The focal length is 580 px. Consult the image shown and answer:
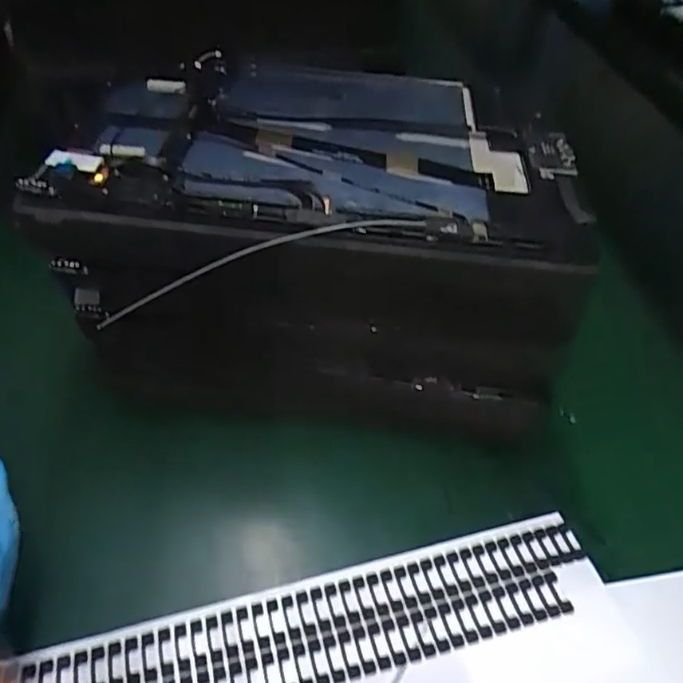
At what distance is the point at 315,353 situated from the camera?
11.26 inches

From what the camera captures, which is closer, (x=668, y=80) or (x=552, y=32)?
(x=668, y=80)

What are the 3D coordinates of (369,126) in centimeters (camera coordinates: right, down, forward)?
(1.4, -11.0, 29.7)

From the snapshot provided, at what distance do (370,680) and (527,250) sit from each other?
0.635ft

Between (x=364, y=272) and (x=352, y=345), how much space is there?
4.9 cm

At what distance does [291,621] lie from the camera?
0.261 metres

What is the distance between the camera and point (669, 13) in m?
0.812

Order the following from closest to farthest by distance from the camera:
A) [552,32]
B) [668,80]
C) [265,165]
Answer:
[265,165]
[668,80]
[552,32]

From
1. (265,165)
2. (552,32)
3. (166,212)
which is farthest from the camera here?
(552,32)

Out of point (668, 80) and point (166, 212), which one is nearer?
point (166, 212)

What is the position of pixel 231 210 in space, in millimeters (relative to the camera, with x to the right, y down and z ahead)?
(-45, -54, 237)

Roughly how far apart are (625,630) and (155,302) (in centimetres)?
26.2

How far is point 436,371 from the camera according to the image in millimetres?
295

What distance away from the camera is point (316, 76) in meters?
0.335

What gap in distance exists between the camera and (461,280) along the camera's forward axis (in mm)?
246

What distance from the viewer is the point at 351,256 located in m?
0.239

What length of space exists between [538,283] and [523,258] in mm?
14

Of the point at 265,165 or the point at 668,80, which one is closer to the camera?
the point at 265,165

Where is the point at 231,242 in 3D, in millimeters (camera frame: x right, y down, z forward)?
(-45, -41, 237)

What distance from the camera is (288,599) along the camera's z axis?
0.266 m

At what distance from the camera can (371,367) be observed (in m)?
0.293

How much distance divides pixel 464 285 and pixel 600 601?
167 millimetres

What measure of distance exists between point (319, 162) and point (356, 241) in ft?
0.191
